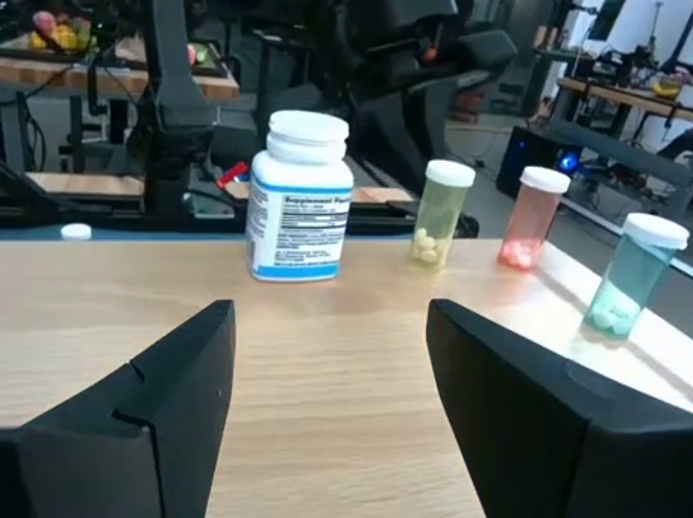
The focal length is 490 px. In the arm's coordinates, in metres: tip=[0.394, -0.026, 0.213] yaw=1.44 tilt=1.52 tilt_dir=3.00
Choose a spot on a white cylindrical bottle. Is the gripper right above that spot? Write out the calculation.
White cylindrical bottle: at (302, 177)
Spot straight below the gripper: below the image
Gap right in the image ≈ -0.008 m
Gap up in the image ≈ 0.136 m
Image right, in the arm's axes = (cos(yaw), sin(yaw)) = (cos(1.44), sin(1.44)) = (0.130, 0.991)
Image up, in the arm's axes = (-sin(yaw), cos(yaw)) = (-0.991, 0.130)
Move = gap right · image right + gap up · image up = -0.008 · (0.130, 0.991) + 0.136 · (-0.991, 0.130) = (-0.136, 0.010) m
Target = tip + move = (0.394, -0.026) + (-0.136, 0.010) = (0.258, -0.016) m
Distance to move = √((-0.136)² + 0.010²) = 0.136 m
Lined up (within 0.02 m)? 0.136 ≥ 0.02, so no
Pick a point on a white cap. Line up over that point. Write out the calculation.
White cap: at (655, 230)
Spot straight below the gripper: below the image
Gap right in the image ≈ 0.166 m
Gap up in the image ≈ 0.127 m
Image right, in the arm's axes = (cos(yaw), sin(yaw)) = (cos(1.44), sin(1.44)) = (0.130, 0.991)
Image up, in the arm's axes = (-sin(yaw), cos(yaw)) = (-0.991, 0.130)
Move = gap right · image right + gap up · image up = 0.166 · (0.130, 0.991) + 0.127 · (-0.991, 0.130) = (-0.104, 0.181) m
Target = tip + move = (0.394, -0.026) + (-0.104, 0.181) = (0.290, 0.155) m
Distance to move = √((-0.104)² + 0.181²) = 0.209 m
Lined up before the move (within 0.02 m)? 0.209 ≥ 0.02, so no
